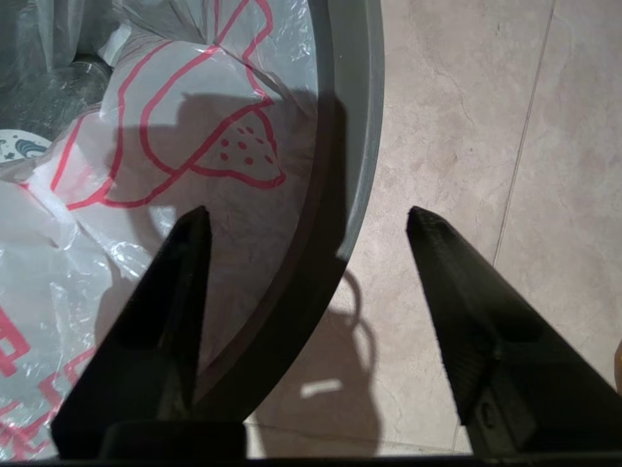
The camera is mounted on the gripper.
> Hey, which is nearer the camera, the spot at pixel (15,322) or the spot at pixel (560,222)? Tell me briefly.
The spot at pixel (15,322), I think.
> hey which is further back, the spot at pixel (479,59) or the spot at pixel (102,191)
Tell me briefly.
The spot at pixel (479,59), by depth.
> I need to know which of the spot at pixel (10,355) and the spot at pixel (472,76) is farther from the camera. Answer in a sentence.
The spot at pixel (472,76) is farther.
> In the actual world, the spot at pixel (10,355) is how far from the spot at pixel (102,191)? Tell me briefly.
Just about 4.8 centimeters.
